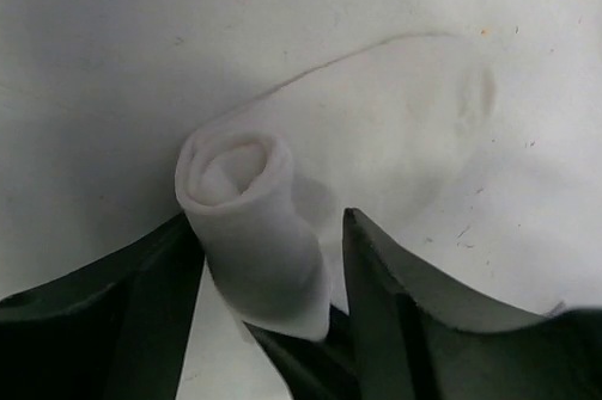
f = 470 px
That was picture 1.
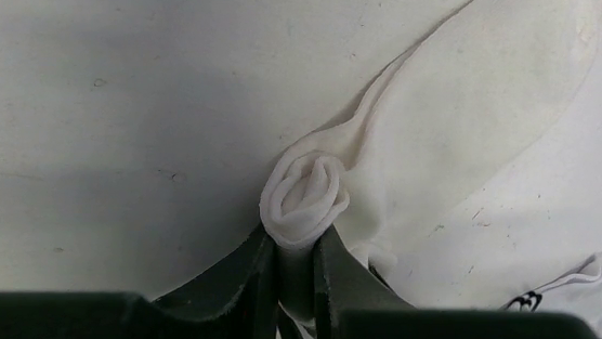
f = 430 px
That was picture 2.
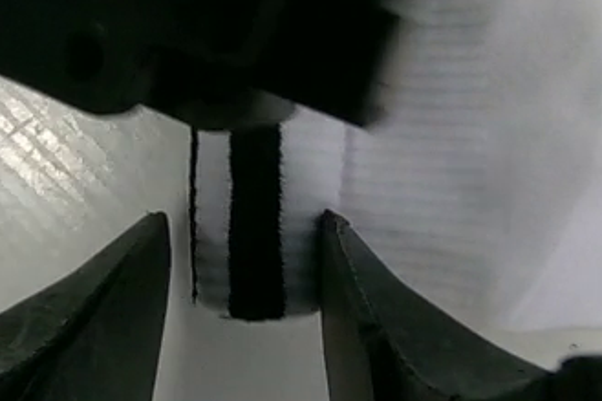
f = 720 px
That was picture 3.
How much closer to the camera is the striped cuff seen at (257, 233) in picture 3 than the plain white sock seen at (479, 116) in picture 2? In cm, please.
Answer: 2.7
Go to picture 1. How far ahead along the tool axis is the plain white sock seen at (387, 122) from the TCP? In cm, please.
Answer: 3.9
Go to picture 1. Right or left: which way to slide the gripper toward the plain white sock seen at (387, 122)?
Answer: right
